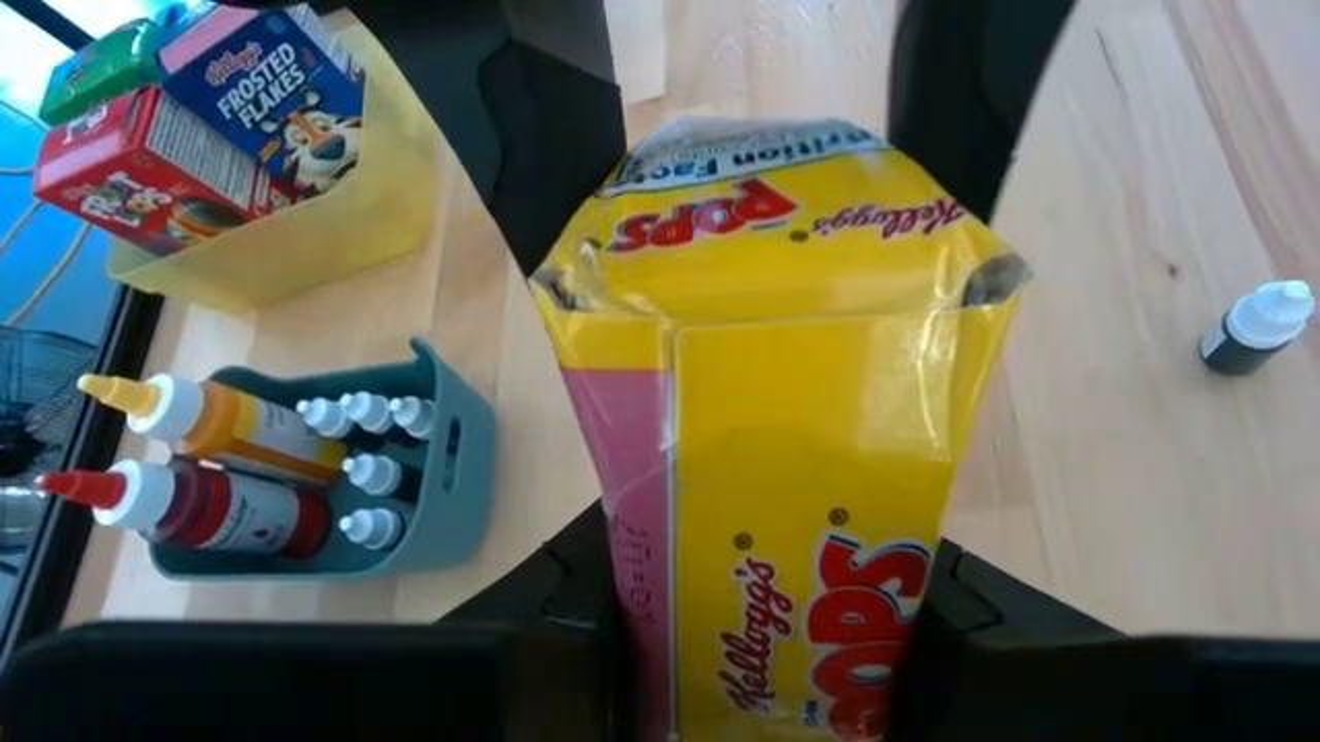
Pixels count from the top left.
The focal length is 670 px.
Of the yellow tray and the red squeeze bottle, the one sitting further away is the yellow tray.
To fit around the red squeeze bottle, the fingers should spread 0.035 metres.
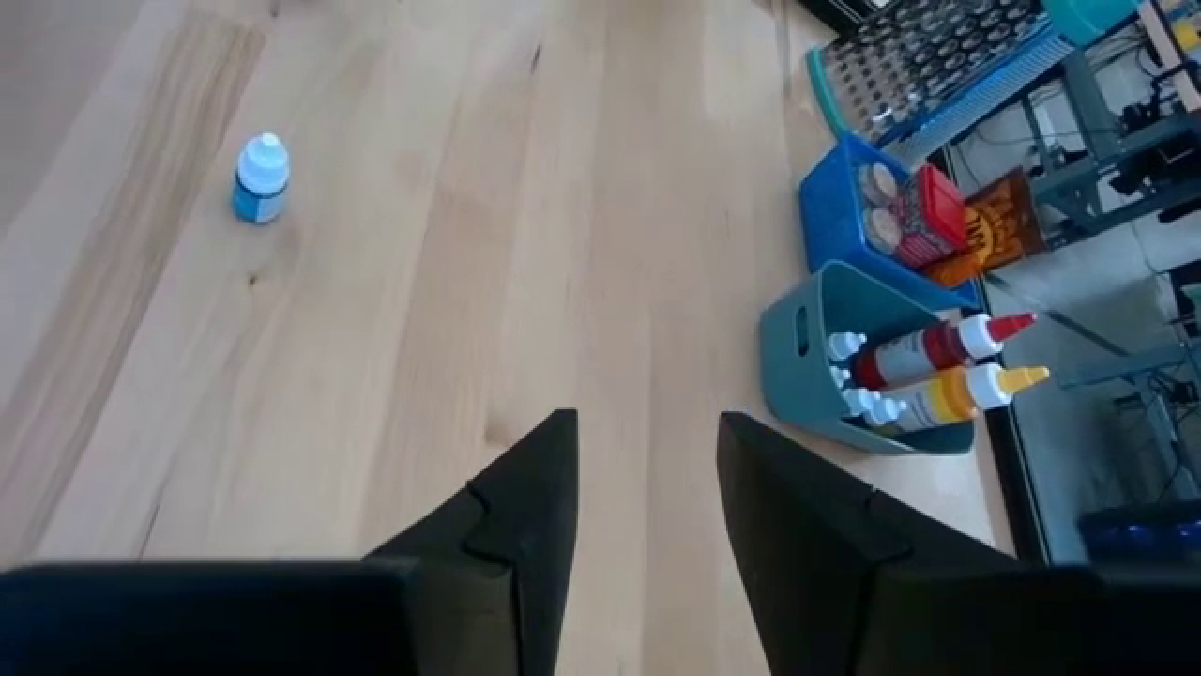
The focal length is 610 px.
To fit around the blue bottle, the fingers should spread 0.019 metres.
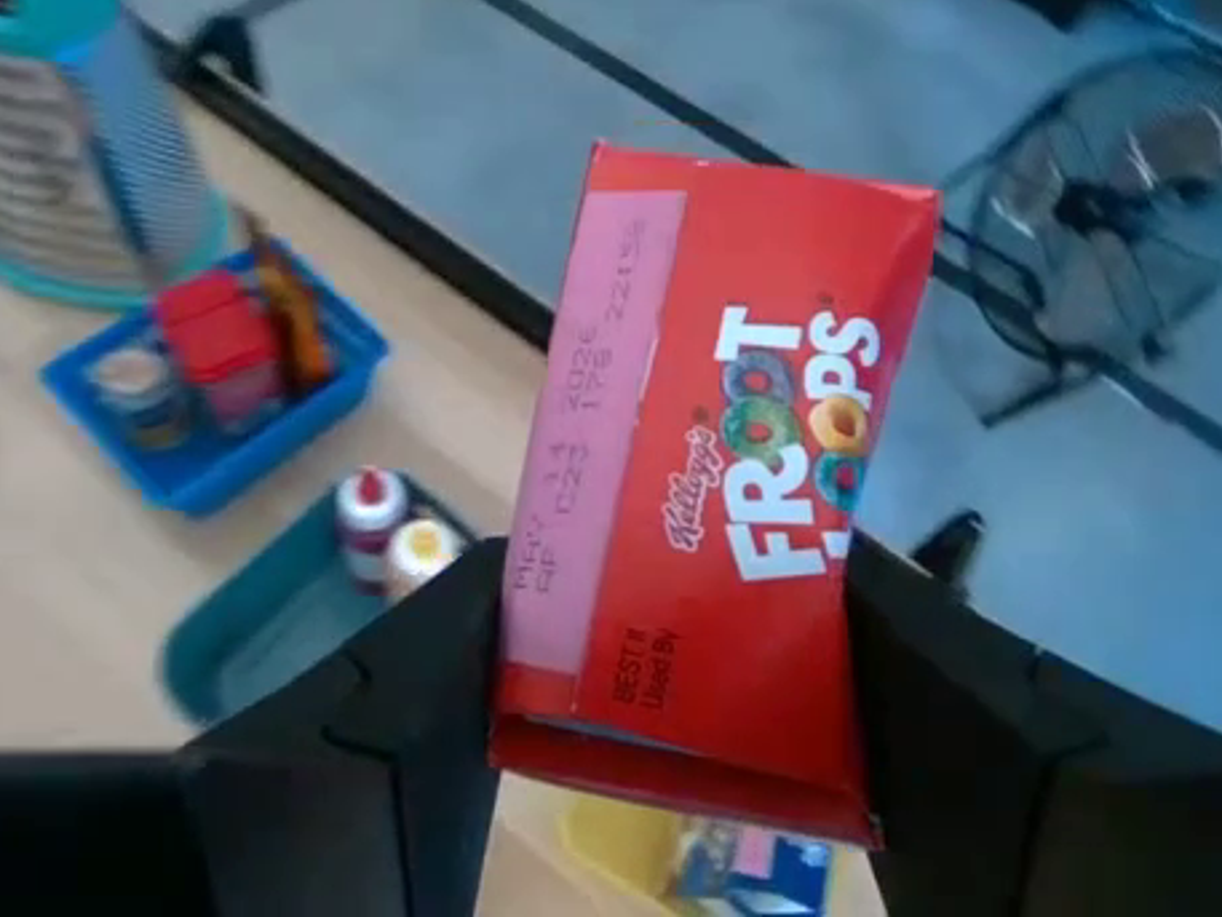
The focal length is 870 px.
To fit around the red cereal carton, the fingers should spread 0.034 metres.
